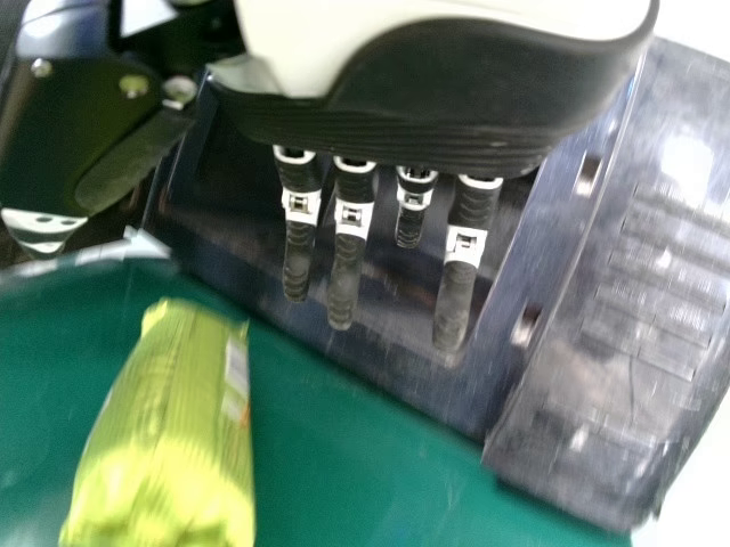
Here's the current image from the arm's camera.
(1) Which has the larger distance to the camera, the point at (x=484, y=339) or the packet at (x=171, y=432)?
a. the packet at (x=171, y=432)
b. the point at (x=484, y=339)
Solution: b
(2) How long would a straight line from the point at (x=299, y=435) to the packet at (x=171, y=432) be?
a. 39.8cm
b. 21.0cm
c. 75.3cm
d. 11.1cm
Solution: d
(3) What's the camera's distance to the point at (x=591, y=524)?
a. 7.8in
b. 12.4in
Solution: a
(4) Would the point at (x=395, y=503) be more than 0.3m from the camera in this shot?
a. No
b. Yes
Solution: a
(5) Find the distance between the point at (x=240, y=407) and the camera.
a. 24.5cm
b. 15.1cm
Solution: b
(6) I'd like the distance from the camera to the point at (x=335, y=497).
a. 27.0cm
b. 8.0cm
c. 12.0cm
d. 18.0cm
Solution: d
